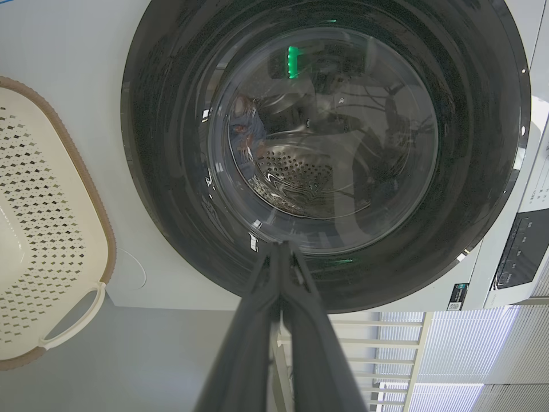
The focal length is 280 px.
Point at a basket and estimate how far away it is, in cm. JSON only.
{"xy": [20, 248], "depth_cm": 40.5}
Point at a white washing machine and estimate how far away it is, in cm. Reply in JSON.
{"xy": [333, 126], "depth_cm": 36.2}
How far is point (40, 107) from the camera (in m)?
0.321
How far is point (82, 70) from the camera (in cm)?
33.5
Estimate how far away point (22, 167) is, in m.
0.370
